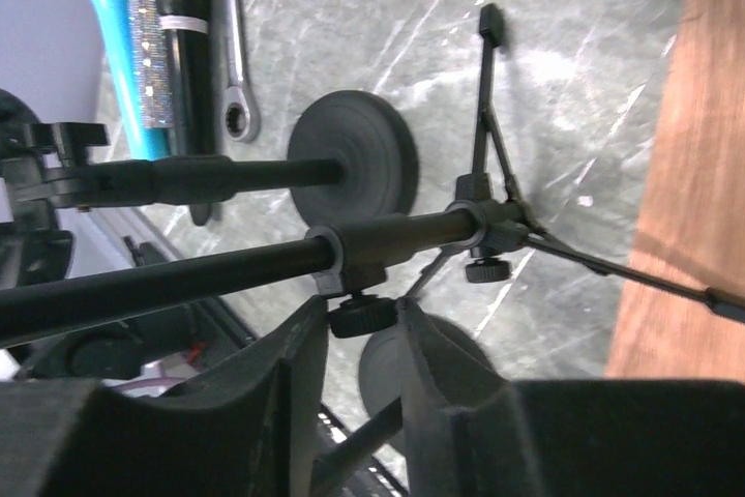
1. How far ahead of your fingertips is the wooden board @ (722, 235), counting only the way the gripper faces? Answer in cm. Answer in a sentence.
I'd say 5 cm.
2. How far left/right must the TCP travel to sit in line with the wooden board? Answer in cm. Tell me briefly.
Around 16 cm to the right.
